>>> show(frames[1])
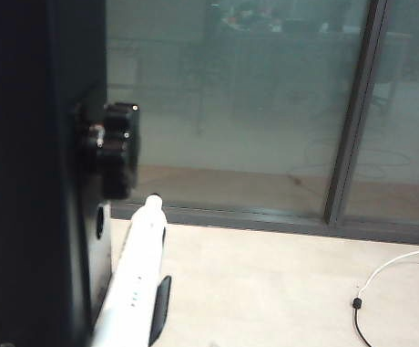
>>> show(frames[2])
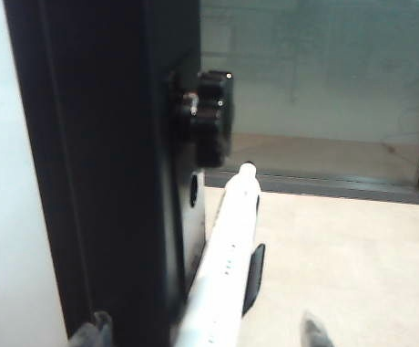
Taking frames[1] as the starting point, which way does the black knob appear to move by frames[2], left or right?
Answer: Right.
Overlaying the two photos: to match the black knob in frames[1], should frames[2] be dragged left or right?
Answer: Left.
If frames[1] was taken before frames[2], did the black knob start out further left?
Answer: Yes.
